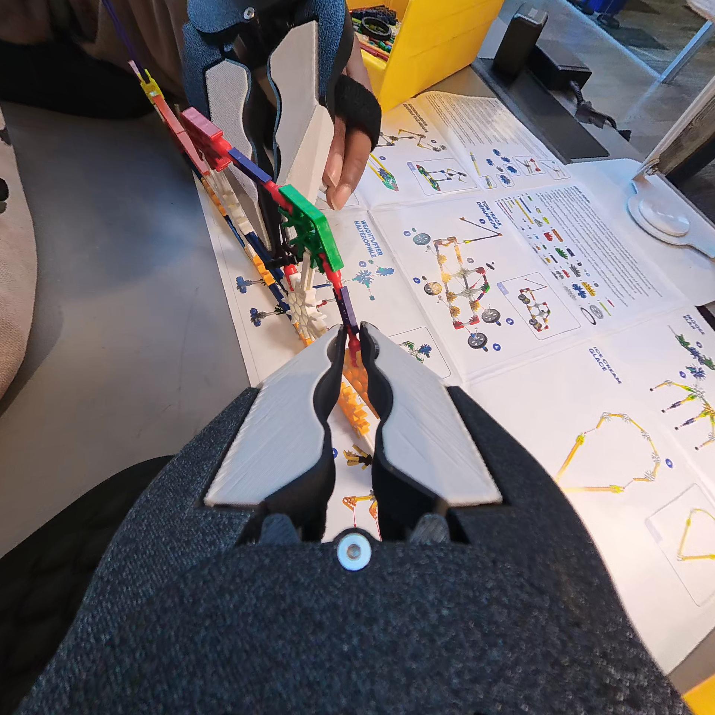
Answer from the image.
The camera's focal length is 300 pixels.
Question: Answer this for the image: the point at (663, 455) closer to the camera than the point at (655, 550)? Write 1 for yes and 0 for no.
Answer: 0

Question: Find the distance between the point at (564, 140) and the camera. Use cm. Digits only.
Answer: 42.1

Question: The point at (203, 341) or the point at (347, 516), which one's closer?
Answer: point at (347, 516)

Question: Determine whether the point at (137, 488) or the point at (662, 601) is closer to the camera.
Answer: point at (137, 488)

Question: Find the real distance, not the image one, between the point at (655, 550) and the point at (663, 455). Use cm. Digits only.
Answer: 7.2

